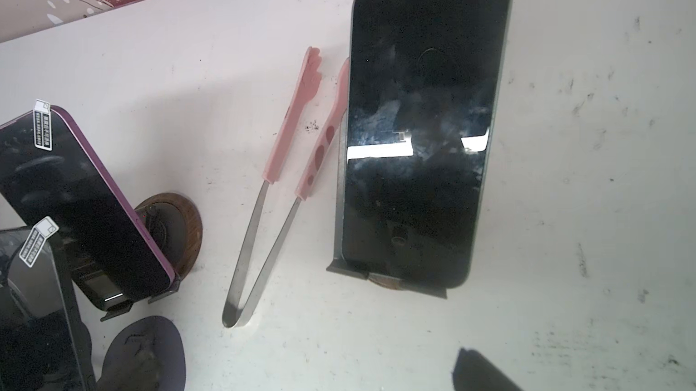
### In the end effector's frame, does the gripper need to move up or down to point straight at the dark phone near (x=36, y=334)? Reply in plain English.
To aim directly at the dark phone near (x=36, y=334), the end effector must shift, in its own frame, down.

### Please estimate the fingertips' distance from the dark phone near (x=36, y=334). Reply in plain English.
Measured from the fingertips, the dark phone near (x=36, y=334) is 7.1 in away.

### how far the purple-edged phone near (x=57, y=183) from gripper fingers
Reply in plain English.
Straight-line range from the fingertips to the purple-edged phone near (x=57, y=183): 8.4 in.

